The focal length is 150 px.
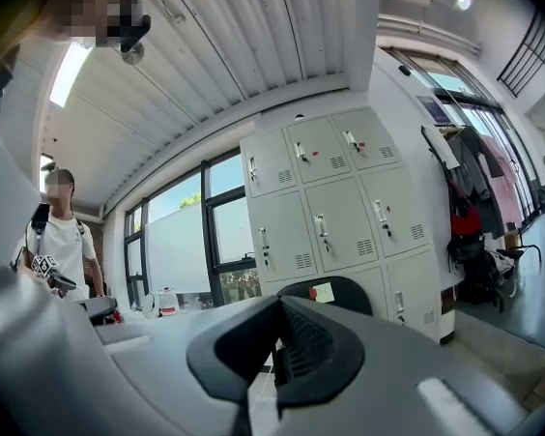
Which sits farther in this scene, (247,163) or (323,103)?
(323,103)

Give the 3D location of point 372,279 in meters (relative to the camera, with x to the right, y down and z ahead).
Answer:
(0.440, 0.272, 0.532)

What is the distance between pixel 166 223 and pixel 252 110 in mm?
2095

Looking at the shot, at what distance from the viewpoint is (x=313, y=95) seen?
141.1 cm

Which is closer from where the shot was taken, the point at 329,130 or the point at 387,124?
the point at 329,130

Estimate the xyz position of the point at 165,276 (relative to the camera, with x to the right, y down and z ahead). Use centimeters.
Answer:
(-168.1, 90.0, 192.2)

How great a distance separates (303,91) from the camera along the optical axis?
1352mm

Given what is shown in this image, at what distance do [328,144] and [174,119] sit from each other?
195.6cm

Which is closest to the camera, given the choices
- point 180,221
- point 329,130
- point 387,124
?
point 329,130

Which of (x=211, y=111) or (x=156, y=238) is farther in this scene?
(x=156, y=238)

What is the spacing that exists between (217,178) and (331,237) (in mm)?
1814

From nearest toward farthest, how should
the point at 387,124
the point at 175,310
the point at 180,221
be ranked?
the point at 387,124 → the point at 175,310 → the point at 180,221

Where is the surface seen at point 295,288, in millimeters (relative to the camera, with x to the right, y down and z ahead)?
(98, 312, 599)

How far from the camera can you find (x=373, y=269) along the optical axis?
54.1 cm

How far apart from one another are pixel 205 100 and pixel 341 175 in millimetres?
1814

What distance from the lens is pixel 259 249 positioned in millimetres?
715

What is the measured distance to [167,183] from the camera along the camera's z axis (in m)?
2.269

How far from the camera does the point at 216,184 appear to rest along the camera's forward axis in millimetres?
1950

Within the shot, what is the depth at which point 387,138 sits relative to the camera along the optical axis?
634mm

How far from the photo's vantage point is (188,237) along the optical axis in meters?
1.880

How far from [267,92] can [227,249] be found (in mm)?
1952

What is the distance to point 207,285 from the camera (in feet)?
5.364

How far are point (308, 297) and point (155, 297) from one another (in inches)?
101.66
